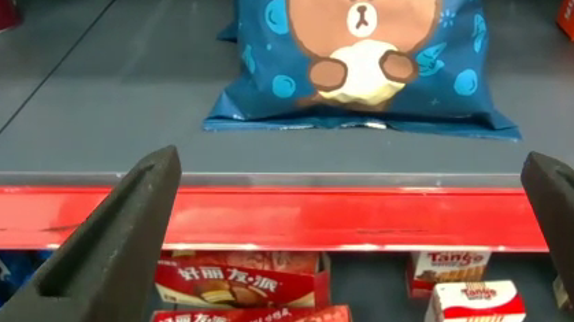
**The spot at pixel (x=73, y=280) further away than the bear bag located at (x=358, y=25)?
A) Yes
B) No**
B)

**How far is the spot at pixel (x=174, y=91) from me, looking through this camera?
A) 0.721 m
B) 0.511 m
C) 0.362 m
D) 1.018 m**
C)

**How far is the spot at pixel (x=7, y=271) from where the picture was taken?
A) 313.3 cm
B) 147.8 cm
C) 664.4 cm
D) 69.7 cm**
D)

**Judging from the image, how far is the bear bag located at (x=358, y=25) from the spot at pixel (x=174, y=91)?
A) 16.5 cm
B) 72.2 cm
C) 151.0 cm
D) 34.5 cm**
A)

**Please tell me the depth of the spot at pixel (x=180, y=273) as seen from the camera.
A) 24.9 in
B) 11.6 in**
A)

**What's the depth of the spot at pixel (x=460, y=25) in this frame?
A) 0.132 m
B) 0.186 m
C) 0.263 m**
C)

